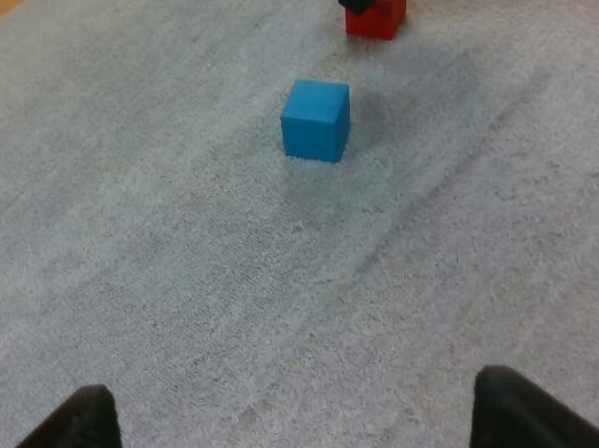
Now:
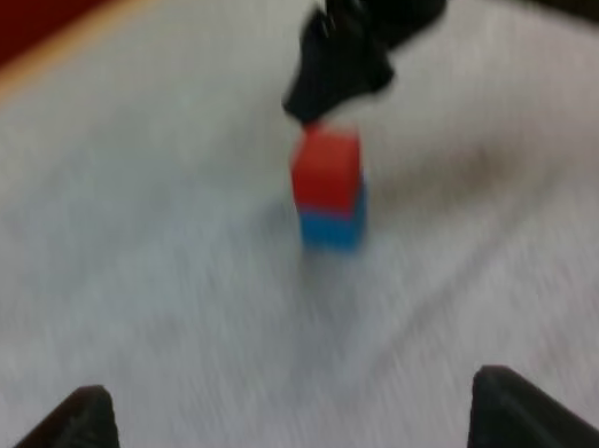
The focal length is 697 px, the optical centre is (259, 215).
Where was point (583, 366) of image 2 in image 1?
[571, 258]
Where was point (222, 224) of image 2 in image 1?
[204, 138]
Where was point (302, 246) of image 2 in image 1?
[286, 157]
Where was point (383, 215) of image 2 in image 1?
[368, 121]
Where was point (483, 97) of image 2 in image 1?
out of view
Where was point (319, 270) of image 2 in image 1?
[305, 180]
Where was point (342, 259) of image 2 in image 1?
[327, 167]
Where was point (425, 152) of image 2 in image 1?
[410, 54]
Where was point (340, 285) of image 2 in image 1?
[326, 193]
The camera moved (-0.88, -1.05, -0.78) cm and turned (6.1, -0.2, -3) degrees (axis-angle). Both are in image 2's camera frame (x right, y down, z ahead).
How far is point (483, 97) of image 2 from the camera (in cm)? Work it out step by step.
In image 1: out of view, so can't triangulate
Estimated depth ~ 60.1 cm
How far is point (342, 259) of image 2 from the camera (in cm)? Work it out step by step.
In image 1: (327, 167)
Lens distortion: small
Corrected for the turn = (327, 167) rotated by (-6.1, 0.2, 3) degrees = (330, 245)
Disparity in y = 245 - 259 = -14 px
Pixels from centre = 245 - 215 = 30 px
Depth = (focal length * move down - pixels from centre * move ahead) / disparity = (697 * (-1.05) - 30 * (-0.78)) / (-14) = (-731.85 - (-23.4)) / (-14) = -708.45 / (-14) = 50.6 cm
